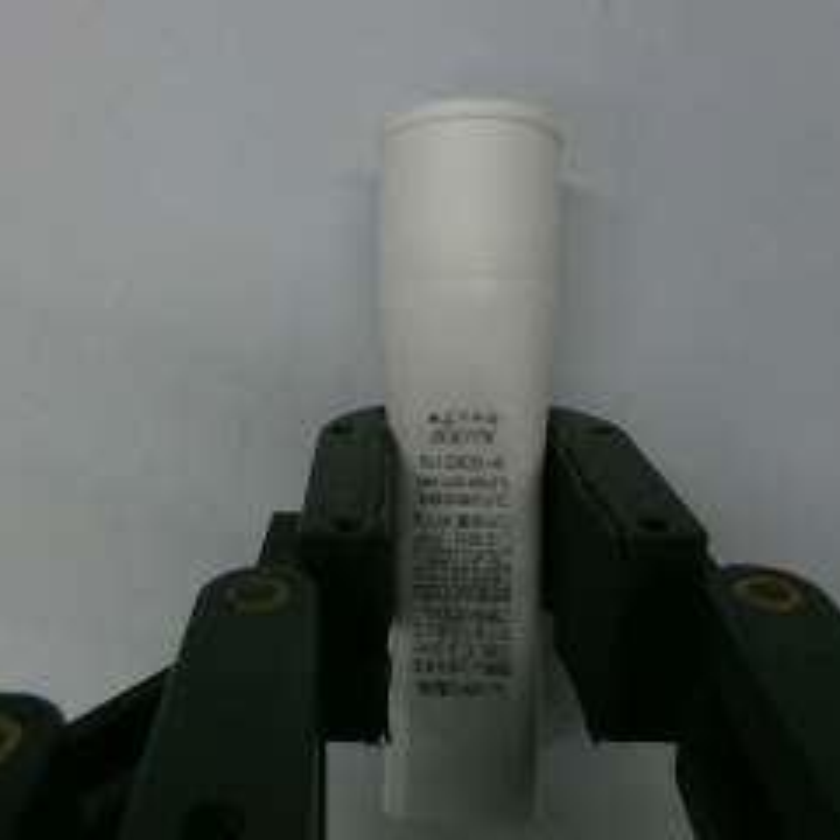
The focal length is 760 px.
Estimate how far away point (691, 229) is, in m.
0.110
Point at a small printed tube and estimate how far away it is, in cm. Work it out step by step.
Pixel: (470, 474)
Endpoints: (397, 460), (544, 460)
Apparent size = 544 - 397 = 147 px
True size ≈ 1.5 cm
Depth = focal length × true size / apparent size = 760 × 1.5 / 147 = 7.8 cm
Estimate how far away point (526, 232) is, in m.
0.075
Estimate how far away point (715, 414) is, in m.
0.109
